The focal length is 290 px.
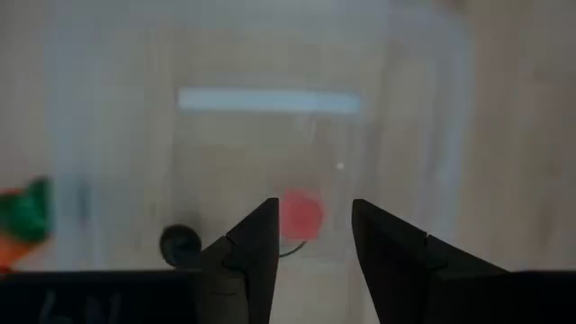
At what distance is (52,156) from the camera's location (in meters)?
0.182

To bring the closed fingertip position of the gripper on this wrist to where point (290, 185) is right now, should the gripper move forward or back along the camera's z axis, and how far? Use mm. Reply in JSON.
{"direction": "forward", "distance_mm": 88}

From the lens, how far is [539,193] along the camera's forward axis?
0.712 ft

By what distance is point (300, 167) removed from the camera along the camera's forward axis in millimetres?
197

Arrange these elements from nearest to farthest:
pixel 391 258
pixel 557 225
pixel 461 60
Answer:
pixel 391 258, pixel 461 60, pixel 557 225

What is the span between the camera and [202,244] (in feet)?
0.643

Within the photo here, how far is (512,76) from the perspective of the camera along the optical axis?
204mm

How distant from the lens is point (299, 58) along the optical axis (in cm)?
18.9

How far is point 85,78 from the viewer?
17.9 cm

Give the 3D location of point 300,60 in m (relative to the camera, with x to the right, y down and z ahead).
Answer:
(0.007, -0.068, 0.189)

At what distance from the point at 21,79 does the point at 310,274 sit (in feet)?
0.728

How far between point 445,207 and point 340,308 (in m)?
0.106

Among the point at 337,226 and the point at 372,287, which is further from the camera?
the point at 337,226

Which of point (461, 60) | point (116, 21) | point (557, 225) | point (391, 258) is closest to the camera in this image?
point (391, 258)

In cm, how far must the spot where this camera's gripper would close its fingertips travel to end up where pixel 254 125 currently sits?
9.8

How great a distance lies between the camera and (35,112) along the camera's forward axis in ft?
0.585

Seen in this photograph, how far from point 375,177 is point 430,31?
0.346 feet

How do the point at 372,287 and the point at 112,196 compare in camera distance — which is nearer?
the point at 372,287

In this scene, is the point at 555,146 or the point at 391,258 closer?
the point at 391,258

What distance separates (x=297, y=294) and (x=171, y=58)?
0.180 metres

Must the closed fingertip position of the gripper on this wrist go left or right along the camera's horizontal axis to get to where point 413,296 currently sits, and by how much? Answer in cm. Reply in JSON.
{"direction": "right", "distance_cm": 1.7}

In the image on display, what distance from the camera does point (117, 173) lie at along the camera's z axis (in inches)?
7.35

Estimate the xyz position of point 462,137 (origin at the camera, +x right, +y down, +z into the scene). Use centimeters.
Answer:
(12.2, -2.0, 20.6)

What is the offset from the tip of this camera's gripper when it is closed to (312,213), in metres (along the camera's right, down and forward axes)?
(0.004, 0.012, 0.074)

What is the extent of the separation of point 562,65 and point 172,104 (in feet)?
0.895

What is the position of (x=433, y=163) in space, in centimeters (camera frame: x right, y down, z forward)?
(10.2, -0.1, 20.6)

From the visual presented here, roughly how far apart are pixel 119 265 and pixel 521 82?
30.7 cm
